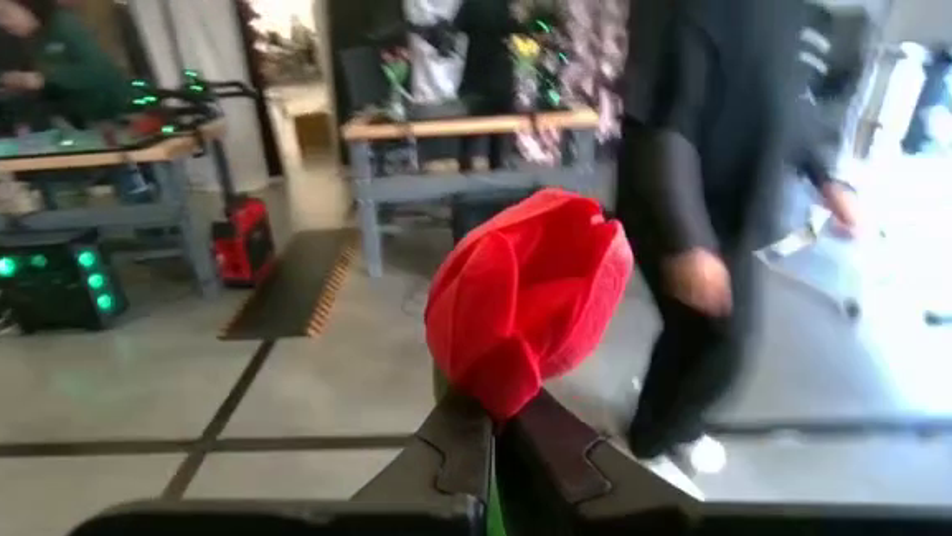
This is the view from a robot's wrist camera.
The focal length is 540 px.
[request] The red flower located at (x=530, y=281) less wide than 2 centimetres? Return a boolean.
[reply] False
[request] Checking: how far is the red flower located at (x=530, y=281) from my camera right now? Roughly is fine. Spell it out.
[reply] Nine centimetres.
